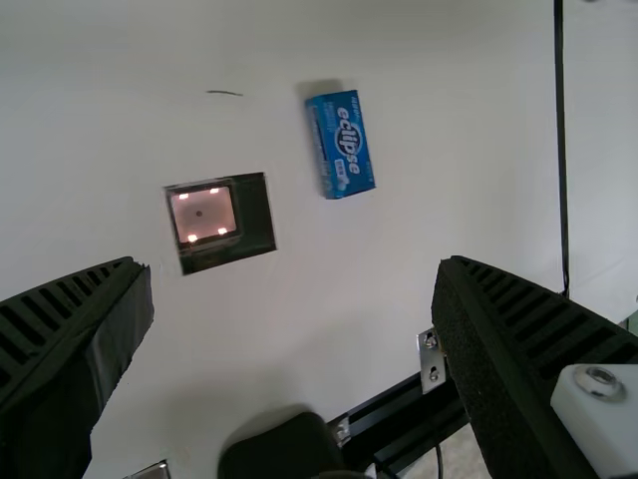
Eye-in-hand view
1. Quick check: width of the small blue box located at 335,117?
3.9 cm.
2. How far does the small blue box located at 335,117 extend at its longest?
7.4 cm.
